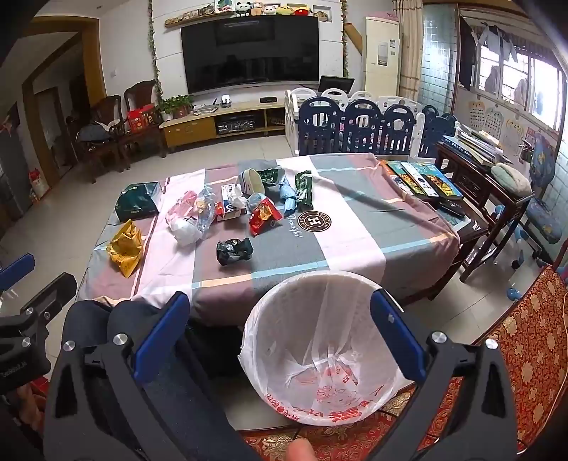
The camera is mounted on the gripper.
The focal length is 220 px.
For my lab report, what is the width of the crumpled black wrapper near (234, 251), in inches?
1.9
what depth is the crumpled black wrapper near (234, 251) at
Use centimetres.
42.5
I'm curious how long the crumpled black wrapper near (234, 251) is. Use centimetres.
7.5
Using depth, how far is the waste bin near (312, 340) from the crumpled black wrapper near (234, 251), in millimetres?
276
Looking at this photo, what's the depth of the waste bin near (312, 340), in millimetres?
463
